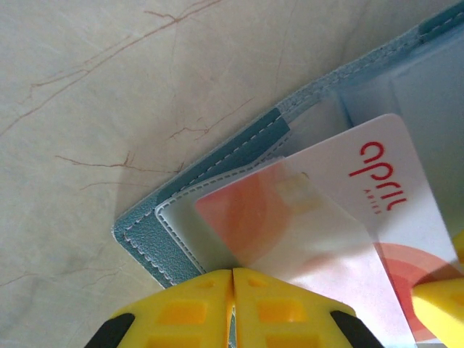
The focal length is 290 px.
Does the card holder at column 145, row 239 lie more than 1 centimetre away from the gripper's fingertips in a direct line? Return a boolean.
True
With the red credit card at column 362, row 188 fixed, is moving the gripper to the right what it would take to align them? Return a boolean.
True
